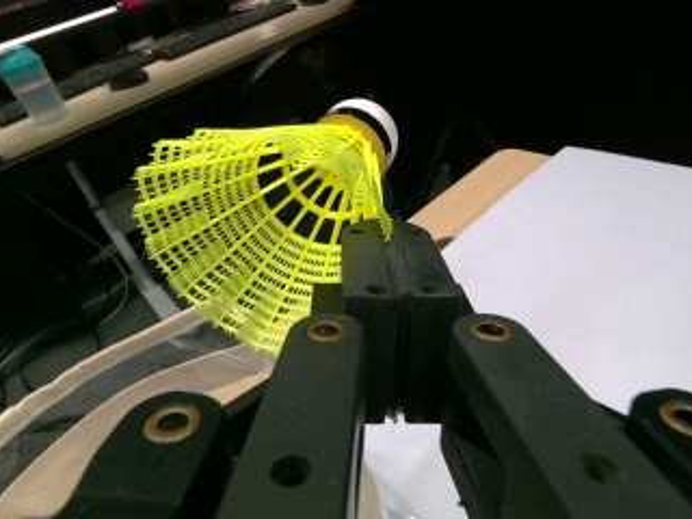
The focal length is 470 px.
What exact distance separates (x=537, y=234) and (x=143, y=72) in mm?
1039

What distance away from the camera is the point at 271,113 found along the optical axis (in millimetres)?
1047

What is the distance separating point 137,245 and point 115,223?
0.240 metres

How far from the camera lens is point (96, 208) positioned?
1.456 metres

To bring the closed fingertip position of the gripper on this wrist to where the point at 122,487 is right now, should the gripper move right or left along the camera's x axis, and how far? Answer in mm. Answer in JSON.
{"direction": "left", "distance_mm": 35}

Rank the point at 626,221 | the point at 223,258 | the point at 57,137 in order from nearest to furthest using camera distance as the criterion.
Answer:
the point at 223,258 → the point at 626,221 → the point at 57,137

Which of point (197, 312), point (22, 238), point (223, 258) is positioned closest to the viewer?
point (223, 258)

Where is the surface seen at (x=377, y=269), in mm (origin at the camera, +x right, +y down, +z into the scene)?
(6, 2, 95)

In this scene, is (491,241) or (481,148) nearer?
(491,241)

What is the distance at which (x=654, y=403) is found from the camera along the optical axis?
0.061m

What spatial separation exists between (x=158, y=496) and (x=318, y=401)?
2.1 cm

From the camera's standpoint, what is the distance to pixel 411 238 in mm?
114

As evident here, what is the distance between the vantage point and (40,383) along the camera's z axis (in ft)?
4.751

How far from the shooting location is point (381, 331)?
84mm

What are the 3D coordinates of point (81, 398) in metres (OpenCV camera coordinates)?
(-0.137, 0.072, 0.242)

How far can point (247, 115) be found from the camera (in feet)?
3.200

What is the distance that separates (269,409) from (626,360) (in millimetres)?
404

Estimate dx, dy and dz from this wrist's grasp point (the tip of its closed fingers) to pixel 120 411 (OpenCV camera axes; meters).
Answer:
(-0.137, 0.083, 0.151)

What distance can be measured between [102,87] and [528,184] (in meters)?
1.091

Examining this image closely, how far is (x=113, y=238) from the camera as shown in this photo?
5.052 feet

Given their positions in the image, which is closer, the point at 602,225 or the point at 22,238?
the point at 602,225

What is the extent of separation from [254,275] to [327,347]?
97mm

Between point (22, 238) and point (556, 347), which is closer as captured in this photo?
point (556, 347)

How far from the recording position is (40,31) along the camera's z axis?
1.496 m

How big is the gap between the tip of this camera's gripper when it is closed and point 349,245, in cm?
1.2

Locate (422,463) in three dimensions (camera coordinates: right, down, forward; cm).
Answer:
(5.7, 15.3, 34.9)

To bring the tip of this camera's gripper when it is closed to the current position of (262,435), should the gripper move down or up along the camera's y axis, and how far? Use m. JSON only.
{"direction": "down", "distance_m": 0.018}
